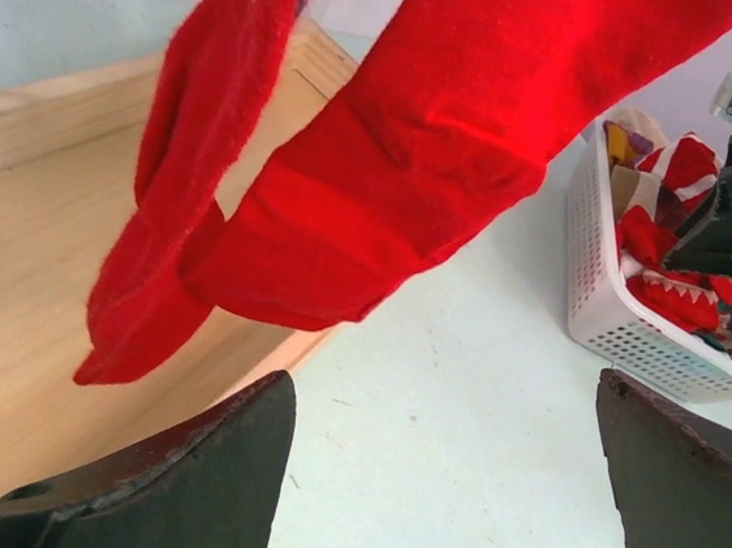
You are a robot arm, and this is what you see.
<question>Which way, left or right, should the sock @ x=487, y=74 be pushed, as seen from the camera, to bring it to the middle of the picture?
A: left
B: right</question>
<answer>A</answer>
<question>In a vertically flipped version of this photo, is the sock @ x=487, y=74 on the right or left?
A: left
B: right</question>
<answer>B</answer>
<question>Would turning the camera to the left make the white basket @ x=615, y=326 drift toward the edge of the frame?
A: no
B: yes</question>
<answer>B</answer>
